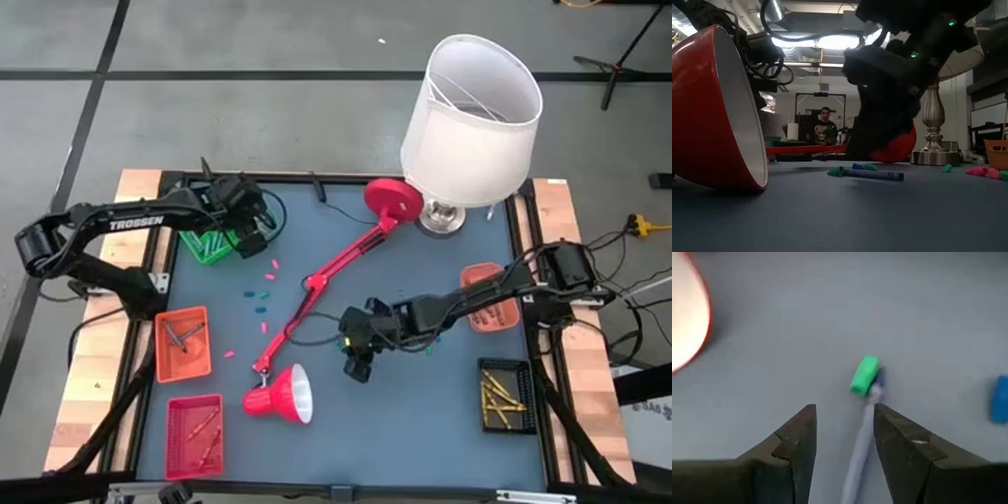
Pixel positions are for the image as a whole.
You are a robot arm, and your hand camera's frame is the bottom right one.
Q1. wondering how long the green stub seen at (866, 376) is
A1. Approximately 0.024 metres.

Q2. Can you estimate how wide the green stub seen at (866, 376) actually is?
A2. roughly 0.011 metres

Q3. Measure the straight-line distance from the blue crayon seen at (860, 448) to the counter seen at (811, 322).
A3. The distance is about 0.085 metres.

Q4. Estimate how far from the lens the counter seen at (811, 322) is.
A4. Around 0.152 metres.

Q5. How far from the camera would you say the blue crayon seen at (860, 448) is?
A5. Its depth is about 0.128 metres.

